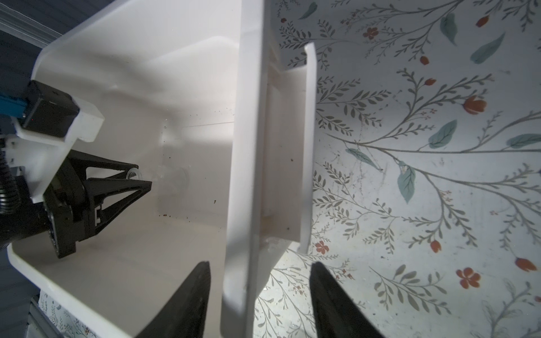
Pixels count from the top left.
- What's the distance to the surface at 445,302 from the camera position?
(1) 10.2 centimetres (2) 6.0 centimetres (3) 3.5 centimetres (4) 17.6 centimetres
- (4) 17.6 centimetres
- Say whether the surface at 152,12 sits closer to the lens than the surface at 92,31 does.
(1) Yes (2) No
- (1) Yes
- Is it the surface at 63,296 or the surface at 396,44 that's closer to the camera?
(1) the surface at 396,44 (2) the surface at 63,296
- (2) the surface at 63,296
